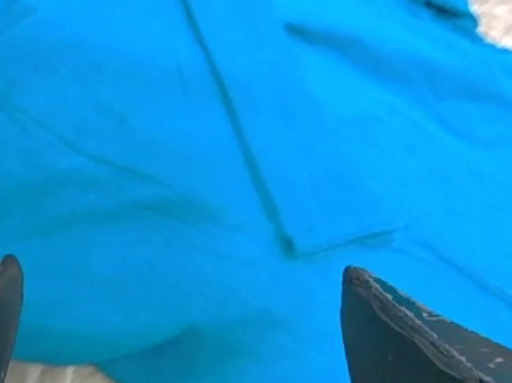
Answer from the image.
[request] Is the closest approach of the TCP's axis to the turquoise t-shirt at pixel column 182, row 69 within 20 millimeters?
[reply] Nope
